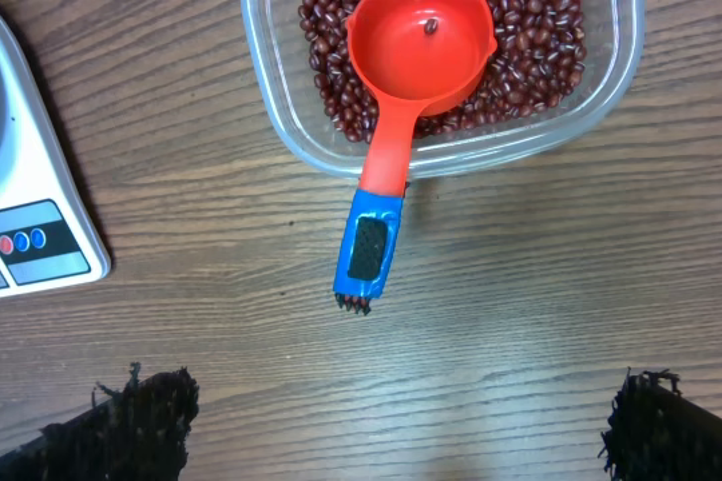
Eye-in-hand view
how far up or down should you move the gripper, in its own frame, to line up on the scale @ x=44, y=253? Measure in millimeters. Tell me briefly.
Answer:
You'd move 63 mm down.
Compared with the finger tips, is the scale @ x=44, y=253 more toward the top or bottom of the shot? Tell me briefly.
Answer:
The scale @ x=44, y=253 is closer to the top edge than the finger tips.
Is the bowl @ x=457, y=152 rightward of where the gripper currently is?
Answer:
Yes
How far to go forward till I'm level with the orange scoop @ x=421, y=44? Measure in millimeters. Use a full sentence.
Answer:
The remaining forward travel before the fingers are even with the orange scoop @ x=421, y=44 is 150 mm.
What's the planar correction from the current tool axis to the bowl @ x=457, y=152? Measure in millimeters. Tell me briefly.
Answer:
Move 21 mm right and 26 mm up.
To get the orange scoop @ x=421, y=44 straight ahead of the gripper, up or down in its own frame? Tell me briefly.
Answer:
Go up.
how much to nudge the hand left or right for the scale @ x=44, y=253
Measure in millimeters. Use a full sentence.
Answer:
Taken left-right from the claw, the scale is located 256 mm left.
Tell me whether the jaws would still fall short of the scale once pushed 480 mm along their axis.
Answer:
No
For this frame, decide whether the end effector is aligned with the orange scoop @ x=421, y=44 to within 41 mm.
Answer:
No
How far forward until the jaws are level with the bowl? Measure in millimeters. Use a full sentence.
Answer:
Along the gripper's pointing direction, the bowl lies ahead of the fingertips by 118 mm.
